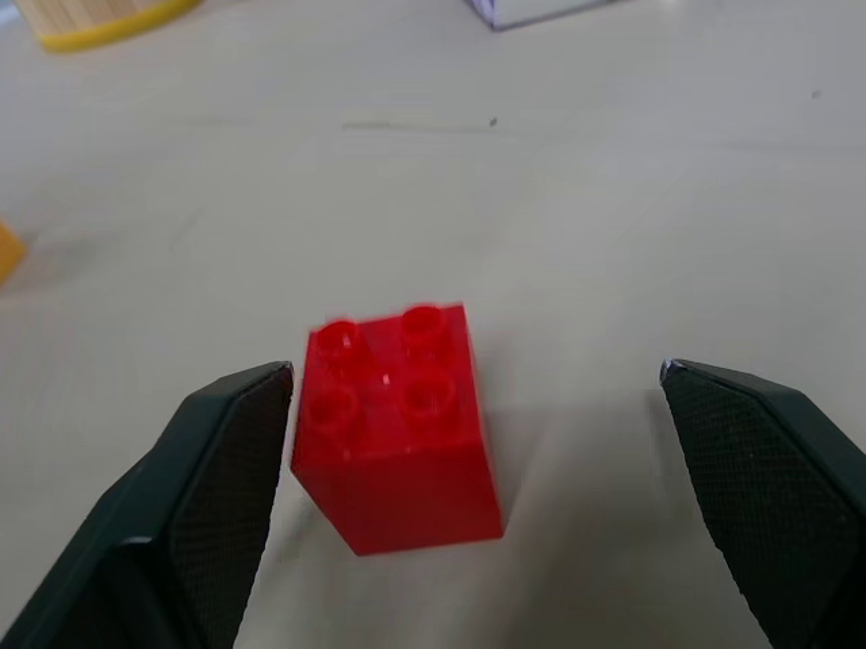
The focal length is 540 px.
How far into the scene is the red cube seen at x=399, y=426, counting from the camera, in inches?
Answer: roughly 3 in
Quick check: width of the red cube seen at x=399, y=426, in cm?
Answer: roughly 3 cm
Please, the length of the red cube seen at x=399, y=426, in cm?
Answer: roughly 4 cm
